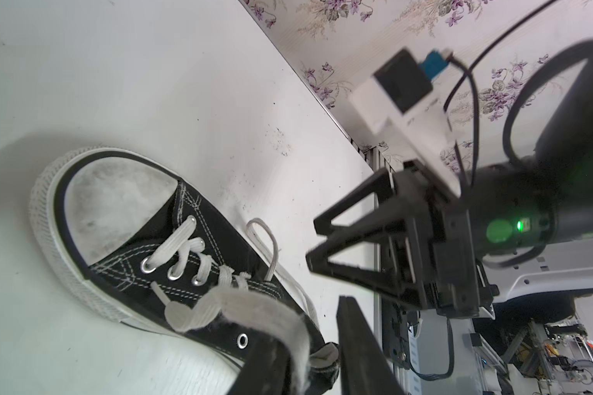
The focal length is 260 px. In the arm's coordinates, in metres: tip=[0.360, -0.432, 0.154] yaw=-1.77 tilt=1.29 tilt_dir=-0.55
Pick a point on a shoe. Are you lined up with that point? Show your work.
Shoe: pixel (140, 246)
Where the gripper would land, going straight down: (154, 337)
Offset right in the image ≈ -0.036 m
Offset up in the image ≈ 0.037 m
Image right, in the arm's axes = (cos(yaw), sin(yaw)) = (cos(-1.77), sin(-1.77)) = (-0.198, -0.980)
Image up, in the arm's axes = (-sin(yaw), cos(yaw)) = (0.980, -0.198)
Move = offset right × image right + offset up × image up = -0.036 × (-0.198, -0.980) + 0.037 × (0.980, -0.198) = (0.043, 0.028) m
New position = tip + move = (0.360, -0.432) + (0.043, 0.028) = (0.403, -0.404) m
Distance to move = √(0.043² + 0.028²) = 0.051 m
Lined up (within 0.02 m)? 0.051 ≥ 0.02, so no
